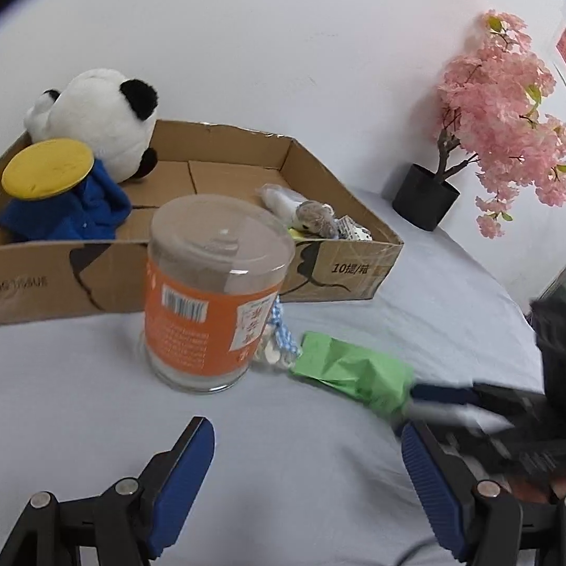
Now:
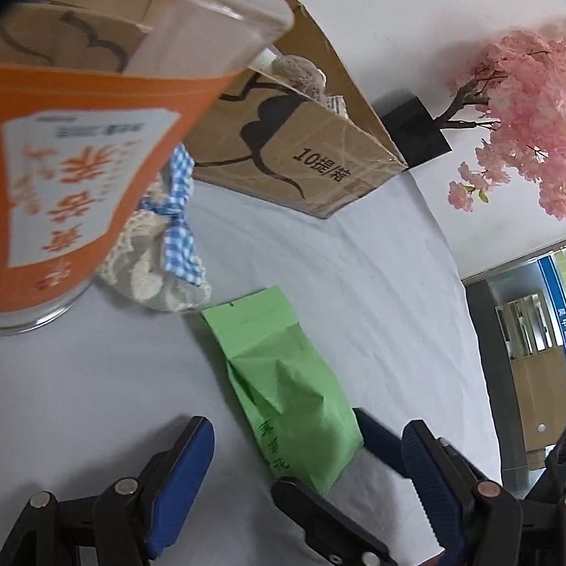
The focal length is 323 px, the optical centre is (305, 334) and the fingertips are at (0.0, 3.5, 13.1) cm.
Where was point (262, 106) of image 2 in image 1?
[302, 254]
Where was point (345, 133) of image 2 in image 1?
[352, 247]
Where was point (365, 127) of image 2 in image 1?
[371, 226]
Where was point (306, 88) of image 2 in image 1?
[322, 225]
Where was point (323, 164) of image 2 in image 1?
[351, 268]
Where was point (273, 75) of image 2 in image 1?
[300, 222]
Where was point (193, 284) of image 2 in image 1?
[295, 353]
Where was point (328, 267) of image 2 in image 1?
[382, 328]
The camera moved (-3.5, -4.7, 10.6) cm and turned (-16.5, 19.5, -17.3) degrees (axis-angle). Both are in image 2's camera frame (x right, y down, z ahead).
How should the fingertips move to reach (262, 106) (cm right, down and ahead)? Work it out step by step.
Same point in image 1: (302, 254)
Lens distortion: too large to triangulate
Estimated depth: about 11.2 cm
Right of the camera: about -1.8 cm
Down from the camera: about -9.8 cm
Offset = (right, down, depth) - fingertips = (-1.8, -9.8, 11.2) - (0.0, 3.5, 13.1) = (-1.8, -13.3, -1.9) cm
Between the fingers? no
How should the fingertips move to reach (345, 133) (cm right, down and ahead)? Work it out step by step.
Same point in image 1: (352, 247)
Lens distortion: noticeable, but triangulation still works here
Corrected for the turn = (352, 247) rotated by (16.5, -19.5, 17.3) degrees = (283, 141)
Disparity in x = 283 - 345 = -62 px
Pixels from centre = 283 - 305 = -22 px
Depth = (focal length * move right - pixels from centre * move ahead) / disparity = (323 * (-3.5) - (-22) * 10.6) / (-62) = (-1130.5 - (-233.2)) / (-62) = -897.3 / (-62) = 14.5 cm
Right of the camera: about 2.1 cm
Down from the camera: about -10.5 cm
Offset = (right, down, depth) - fingertips = (2.1, -10.5, 14.5) - (0.0, 3.5, 13.1) = (2.1, -14.0, 1.4) cm
Between the fingers? no
